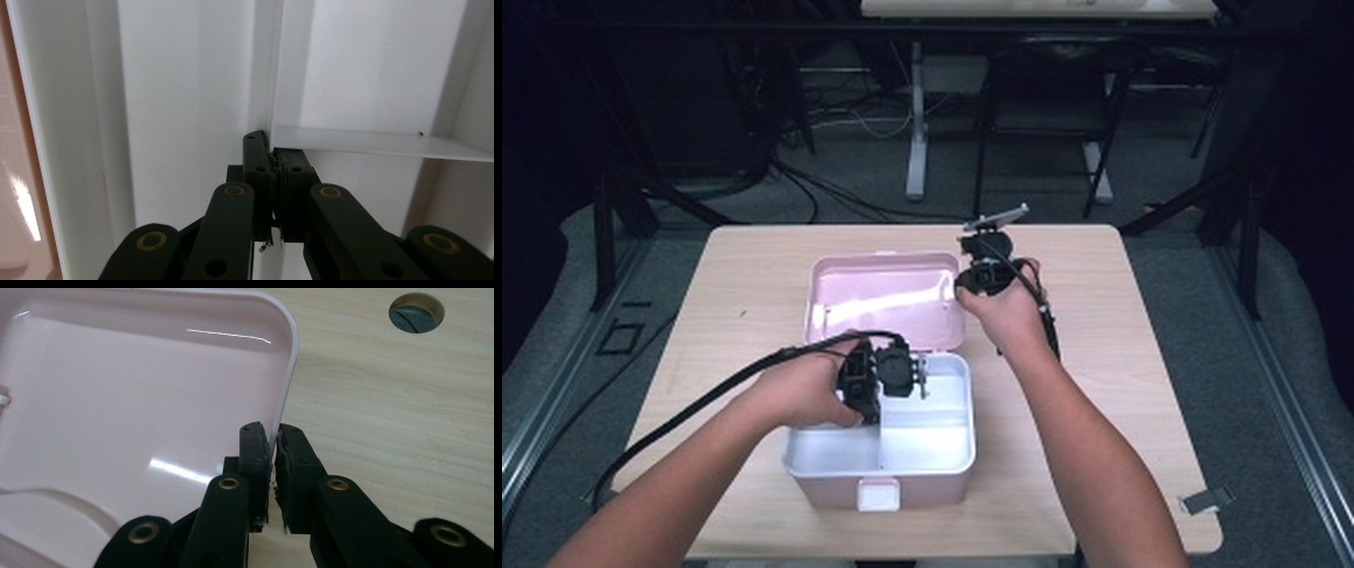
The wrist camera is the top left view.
Distance of the spot at column 403, row 43 from the lens, in cm? 14.6 cm
Which one is more in the foreground, the spot at column 229, row 268 or the spot at column 432, row 83? the spot at column 229, row 268
Need depth of the spot at column 444, row 121 from the camera. [cm] 15.7 cm
If you stretched a string from the spot at column 229, row 268 straight to the spot at column 434, row 84, how long would it be, in cm? 16.7 cm
Distance of the spot at column 434, row 84 from the lens, in cm? 15.2 cm
